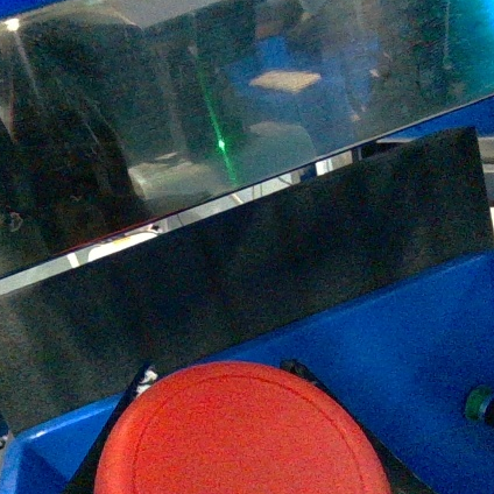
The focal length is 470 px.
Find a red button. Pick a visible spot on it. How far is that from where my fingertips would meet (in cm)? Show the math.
Where the fingertips would meet: at (219, 376), depth ~ 10.0 cm
Red button: at (244, 459), depth ~ 6.5 cm
Ahead = object depth - fingertip depth = 6.5 - 10.0 = -3.5 cm
Right of the fingertips ~ 0.0 cm
Down from the fingertips ~ 0.4 cm
Distance = sqrt(ahead**2 + right**2 + down**2) = sqrt((-3.5)**2 + 0.0**2 + 0.4**2) = 3.5 cm
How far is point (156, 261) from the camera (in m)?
0.392
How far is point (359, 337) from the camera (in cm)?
41.6
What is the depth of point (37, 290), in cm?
38.3
